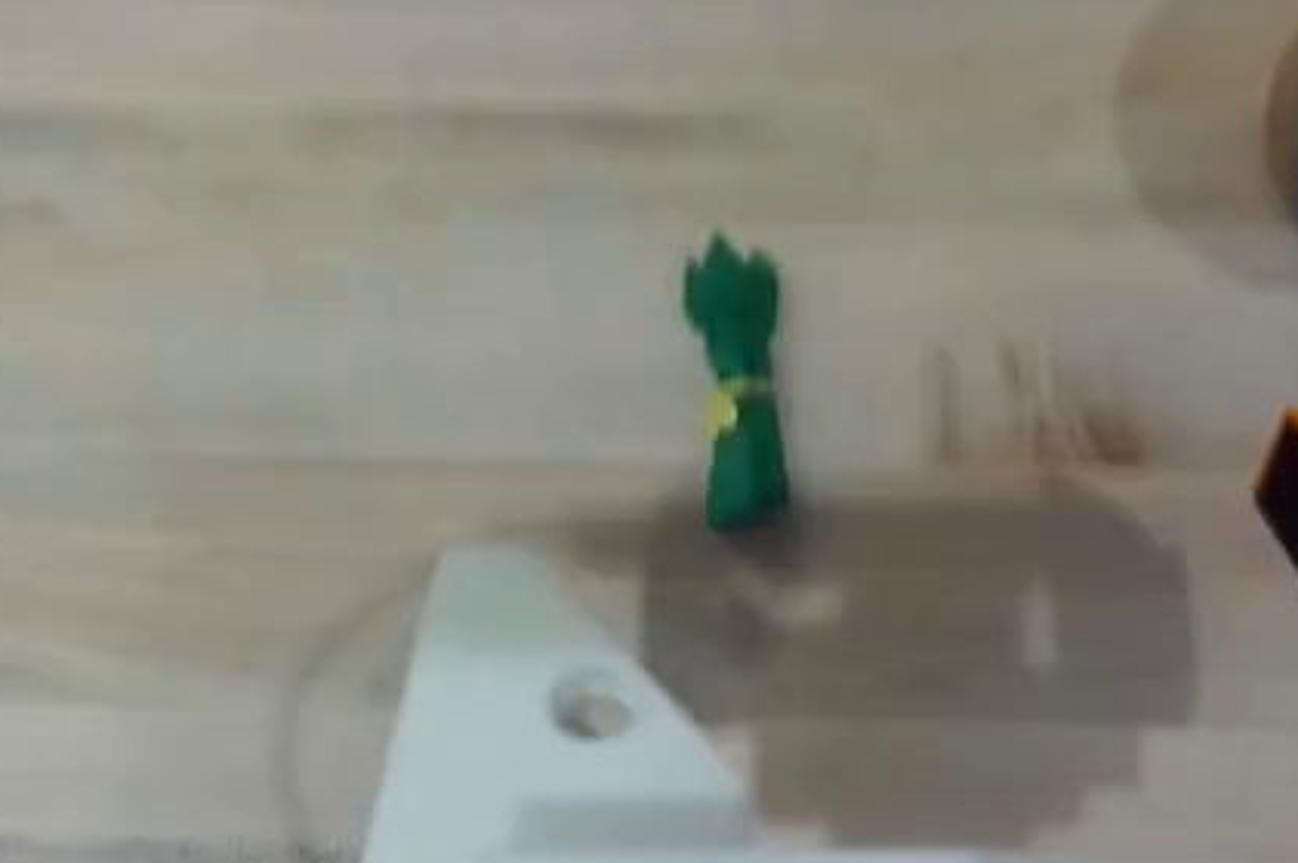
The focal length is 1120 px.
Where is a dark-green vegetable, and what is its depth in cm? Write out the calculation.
Position in the image: (741, 386)
Endpoints: (727, 237), (744, 527)
Apparent span = √((744 - 727)² + (527 - 237)²) = 290 px
True span ≈ 11.1 cm
Distance from the camera = focal length × true span / apparent span = 1120 × 11.1 / 290 = 42.9 cm
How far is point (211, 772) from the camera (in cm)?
39.0
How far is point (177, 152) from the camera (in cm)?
44.8
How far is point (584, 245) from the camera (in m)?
0.43
